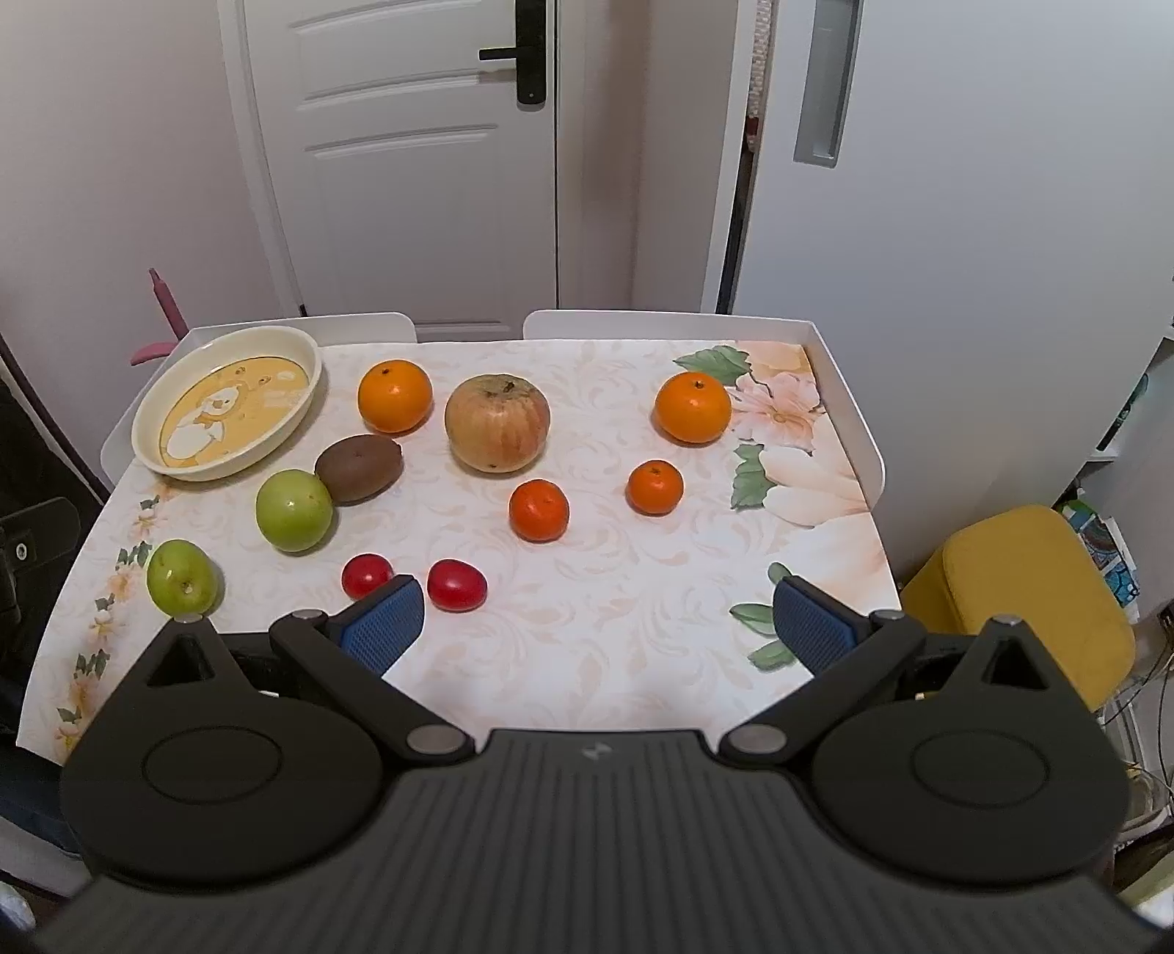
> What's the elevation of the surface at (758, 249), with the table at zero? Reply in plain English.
Its height is 72 mm.
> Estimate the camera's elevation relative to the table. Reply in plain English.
It's 297 mm up.
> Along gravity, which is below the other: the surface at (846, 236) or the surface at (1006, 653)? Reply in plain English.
It's the surface at (846, 236).
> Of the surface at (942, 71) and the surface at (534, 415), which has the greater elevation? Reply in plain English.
It's the surface at (942, 71).
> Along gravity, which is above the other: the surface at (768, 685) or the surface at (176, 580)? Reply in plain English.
It's the surface at (176, 580).
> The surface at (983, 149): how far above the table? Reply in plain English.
It's 239 mm up.
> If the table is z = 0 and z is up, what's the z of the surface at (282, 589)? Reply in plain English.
It's 0 mm up.
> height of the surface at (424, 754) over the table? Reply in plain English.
It's 232 mm up.
